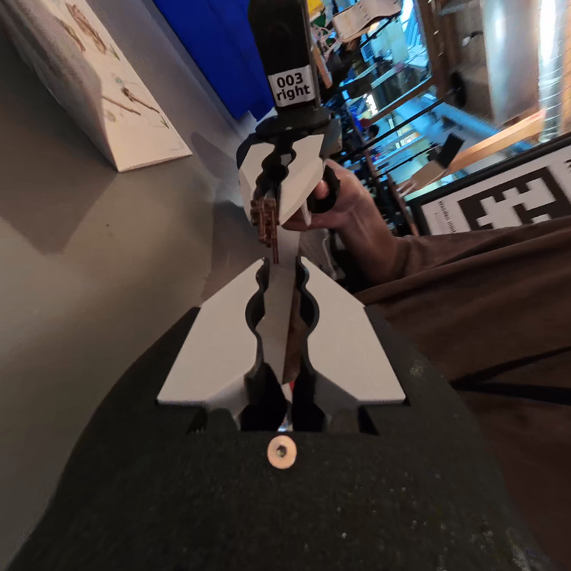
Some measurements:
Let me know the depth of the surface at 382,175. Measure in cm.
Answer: about 272.3 centimetres
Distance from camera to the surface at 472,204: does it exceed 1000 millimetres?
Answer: no
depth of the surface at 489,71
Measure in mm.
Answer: about 3061 millimetres
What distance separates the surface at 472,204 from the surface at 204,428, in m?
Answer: about 0.660 metres
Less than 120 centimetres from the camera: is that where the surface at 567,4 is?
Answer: no
